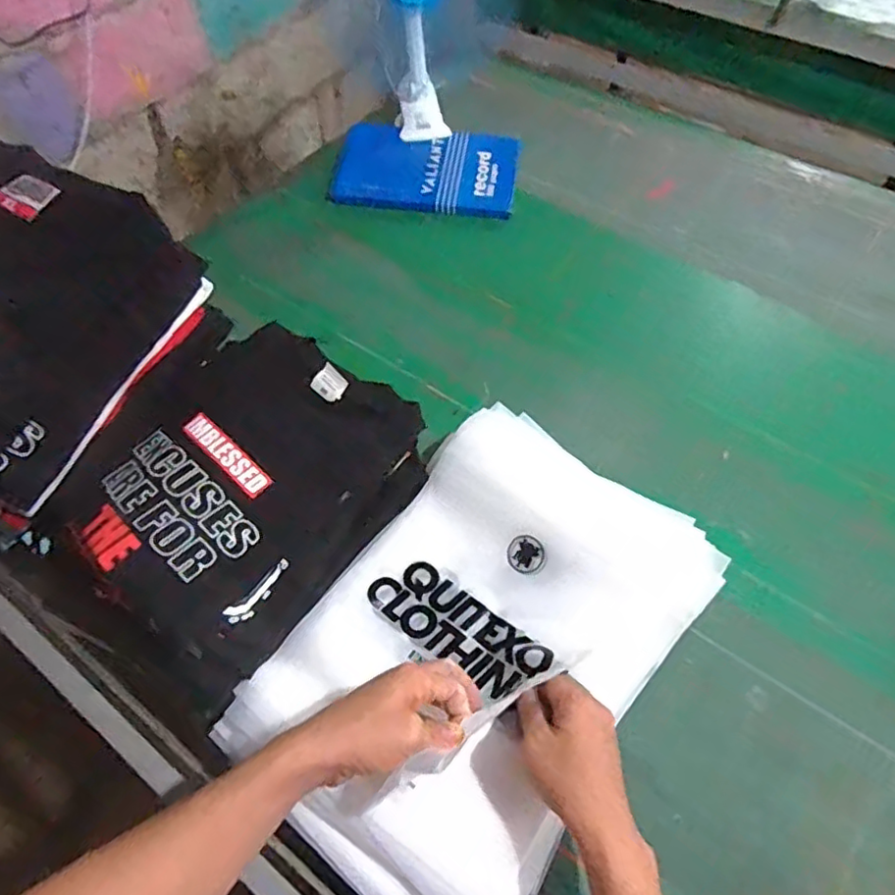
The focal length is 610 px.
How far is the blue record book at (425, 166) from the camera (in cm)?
99.3
